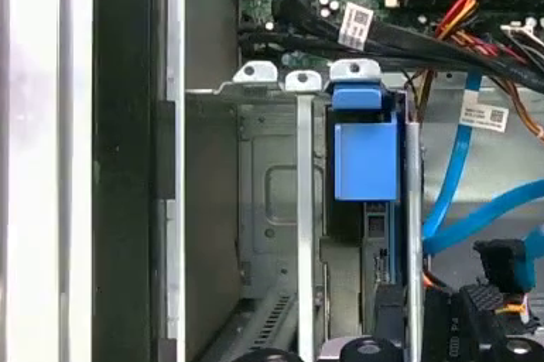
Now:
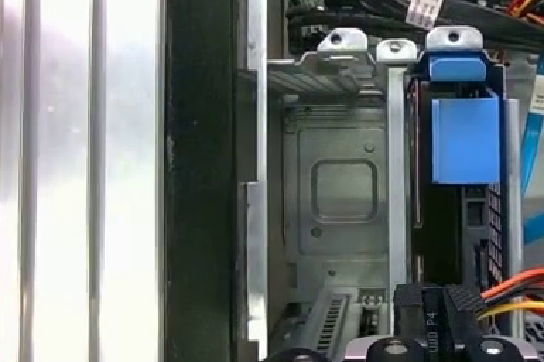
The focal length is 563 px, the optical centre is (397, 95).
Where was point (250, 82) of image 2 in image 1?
[169, 112]
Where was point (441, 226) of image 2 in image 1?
[346, 237]
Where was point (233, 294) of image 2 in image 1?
[154, 298]
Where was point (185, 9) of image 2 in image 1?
[109, 48]
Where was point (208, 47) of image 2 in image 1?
[129, 82]
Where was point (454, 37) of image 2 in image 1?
[355, 69]
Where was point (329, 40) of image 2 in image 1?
[243, 71]
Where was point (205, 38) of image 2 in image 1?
[127, 74]
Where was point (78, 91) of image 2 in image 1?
[47, 100]
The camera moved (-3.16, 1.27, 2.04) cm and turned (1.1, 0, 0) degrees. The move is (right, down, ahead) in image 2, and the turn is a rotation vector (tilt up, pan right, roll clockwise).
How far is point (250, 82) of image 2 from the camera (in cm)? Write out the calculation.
In image 1: (169, 112)
Lens distortion: small
With the camera's turn undone = (169, 112) rotated by (-1.1, 0, 0) degrees = (169, 123)
Disparity in x = 169 - 250 = -81 px
Pixels from centre = 169 - 397 = -228 px
Depth = (focal length × move right - pixels from centre × move ahead) / disparity = (563 × (-3.16) - (-228) × 2.04) / (-81) = (-1779.08 - (-465.12)) / (-81) = -1313.96 / (-81) = 16.2 cm
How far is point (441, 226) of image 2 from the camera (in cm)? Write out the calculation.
In image 1: (346, 237)
Lens distortion: small
With the camera's turn undone = (346, 237) rotated by (-1.1, 0, 0) degrees = (346, 249)
Disparity in x = 346 - 441 = -95 px
Pixels from centre = 346 - 397 = -51 px
Depth = (focal length × move right - pixels from centre × move ahead) / disparity = (563 × (-3.16) - (-51) × 2.04) / (-95) = (-1779.08 - (-104.04)) / (-95) = -1675.04 / (-95) = 17.6 cm
